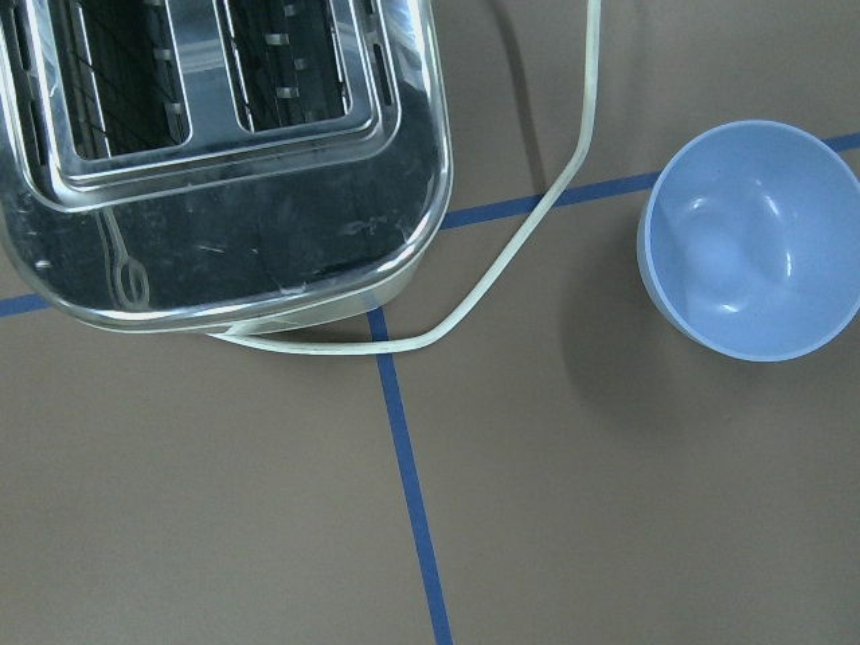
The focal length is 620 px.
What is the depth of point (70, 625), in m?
0.366
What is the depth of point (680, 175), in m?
0.375
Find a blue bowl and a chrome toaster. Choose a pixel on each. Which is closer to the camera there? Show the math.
Blue bowl: pixel (750, 221), depth ≈ 39.9 cm
Chrome toaster: pixel (225, 167), depth ≈ 20.3 cm
Depths: 20.3 < 39.9
Closer: chrome toaster
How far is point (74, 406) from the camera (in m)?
0.369
